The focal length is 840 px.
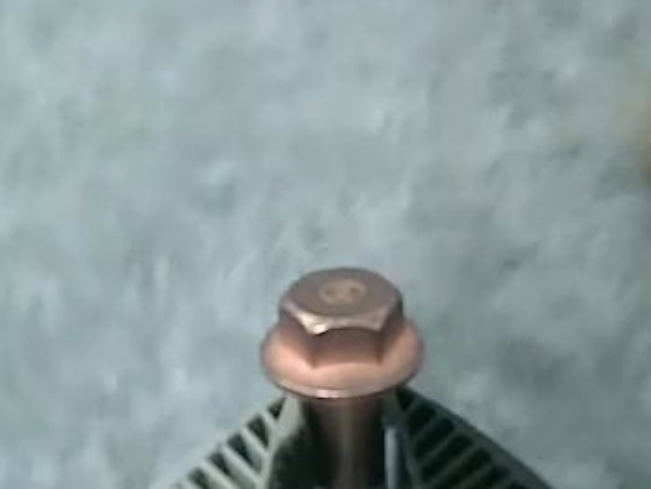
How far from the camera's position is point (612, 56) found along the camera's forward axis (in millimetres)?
191

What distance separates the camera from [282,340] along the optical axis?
0.117 m

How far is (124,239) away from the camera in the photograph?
0.187 m

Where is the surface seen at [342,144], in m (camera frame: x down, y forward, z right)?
(-0.022, 0.191, 0.004)

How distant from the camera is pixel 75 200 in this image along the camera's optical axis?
0.630 feet

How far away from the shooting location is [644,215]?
17.6cm

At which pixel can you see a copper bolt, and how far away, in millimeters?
(340, 335), 111 millimeters

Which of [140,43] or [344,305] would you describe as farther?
[140,43]

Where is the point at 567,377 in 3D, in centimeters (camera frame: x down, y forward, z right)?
(2.7, 16.5, 4.9)

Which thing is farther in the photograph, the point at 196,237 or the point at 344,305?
the point at 196,237

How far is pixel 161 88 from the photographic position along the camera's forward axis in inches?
7.89

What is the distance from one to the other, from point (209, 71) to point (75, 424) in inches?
3.28

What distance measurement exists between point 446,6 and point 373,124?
0.033 metres

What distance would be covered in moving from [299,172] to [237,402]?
0.173ft

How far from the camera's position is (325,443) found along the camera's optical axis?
117mm

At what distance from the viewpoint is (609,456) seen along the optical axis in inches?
6.23
